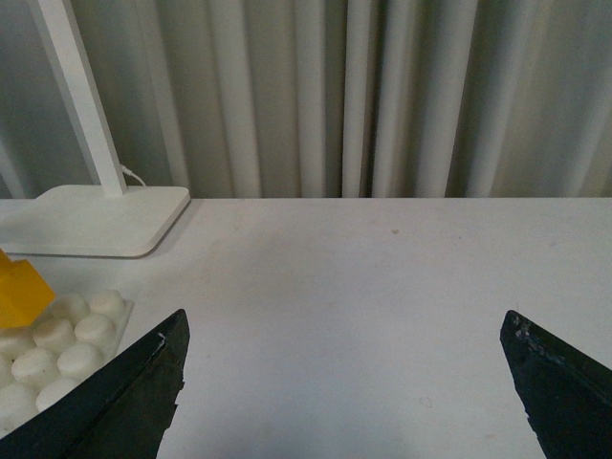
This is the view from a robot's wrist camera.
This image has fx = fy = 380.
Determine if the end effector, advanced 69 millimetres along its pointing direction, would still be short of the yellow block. yes
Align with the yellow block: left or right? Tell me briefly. The answer is left.
